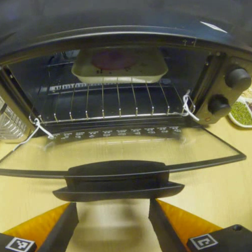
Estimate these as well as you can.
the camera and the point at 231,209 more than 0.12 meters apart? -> yes
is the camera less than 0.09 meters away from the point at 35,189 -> no
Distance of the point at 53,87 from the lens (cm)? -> 26.0 centimeters
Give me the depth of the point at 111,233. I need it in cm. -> 17.3 centimeters
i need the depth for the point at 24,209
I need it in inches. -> 7.3 inches
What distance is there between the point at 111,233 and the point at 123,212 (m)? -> 0.040 meters
